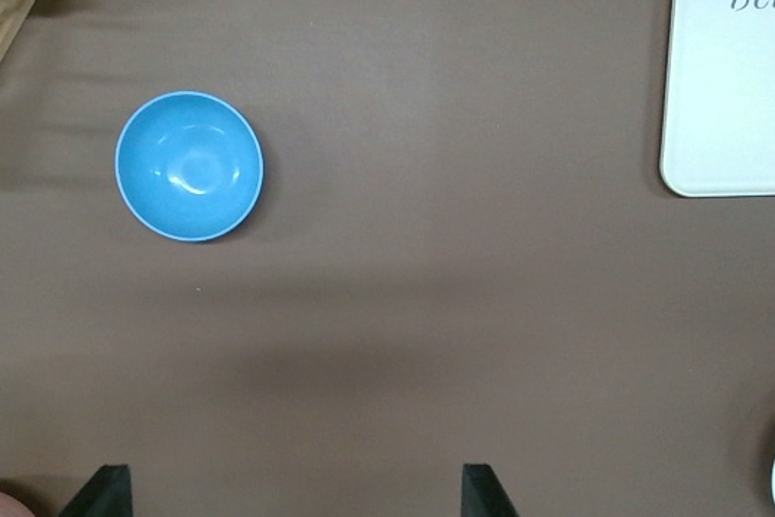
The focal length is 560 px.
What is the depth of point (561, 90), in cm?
54.9
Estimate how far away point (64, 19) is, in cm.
53.2
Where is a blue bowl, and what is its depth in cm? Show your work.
Position in the image: (190, 155)
Endpoints: (189, 91), (189, 241)
Size in the image = 241 − 91 = 150 px
Actual size ≈ 13.6 cm
Distance from the camera = focal length × actual size ÷ size in the image = 560 × 13.6 ÷ 150 = 50.8 cm
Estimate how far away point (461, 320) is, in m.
0.586
